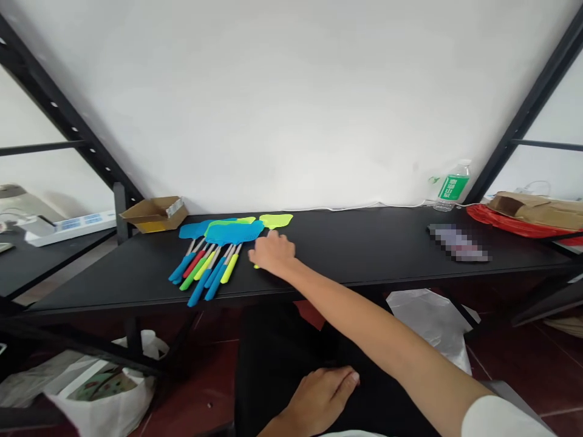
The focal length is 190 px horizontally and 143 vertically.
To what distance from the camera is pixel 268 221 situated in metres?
0.632

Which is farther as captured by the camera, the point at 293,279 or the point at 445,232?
the point at 445,232

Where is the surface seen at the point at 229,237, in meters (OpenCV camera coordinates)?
(-0.155, 0.066, 0.559)

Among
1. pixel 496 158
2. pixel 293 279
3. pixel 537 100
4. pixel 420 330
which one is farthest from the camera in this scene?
pixel 420 330

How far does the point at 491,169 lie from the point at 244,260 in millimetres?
861

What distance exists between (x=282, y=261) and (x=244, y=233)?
0.748 feet

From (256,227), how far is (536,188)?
0.996 metres

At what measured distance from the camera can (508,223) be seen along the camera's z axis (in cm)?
44.4

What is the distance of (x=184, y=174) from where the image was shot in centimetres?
67.7

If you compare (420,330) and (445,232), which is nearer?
(445,232)

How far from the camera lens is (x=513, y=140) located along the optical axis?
460 millimetres

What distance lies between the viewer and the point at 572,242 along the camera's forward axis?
0.377 m

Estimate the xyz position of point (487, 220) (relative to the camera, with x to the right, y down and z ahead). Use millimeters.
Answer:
(610, 6, 494)

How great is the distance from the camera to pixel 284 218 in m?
0.654

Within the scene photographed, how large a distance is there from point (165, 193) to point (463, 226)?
96.7 cm

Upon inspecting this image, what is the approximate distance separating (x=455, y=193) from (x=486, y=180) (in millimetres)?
165

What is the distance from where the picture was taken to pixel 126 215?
2.022ft

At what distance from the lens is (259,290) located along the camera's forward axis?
1.304 ft

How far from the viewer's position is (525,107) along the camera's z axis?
404mm

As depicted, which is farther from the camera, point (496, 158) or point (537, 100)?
point (496, 158)

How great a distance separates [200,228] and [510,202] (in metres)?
0.990

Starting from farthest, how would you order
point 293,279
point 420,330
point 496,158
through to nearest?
point 420,330 → point 496,158 → point 293,279

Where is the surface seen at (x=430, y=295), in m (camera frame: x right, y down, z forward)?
(0.814, 0.607, 0.997)
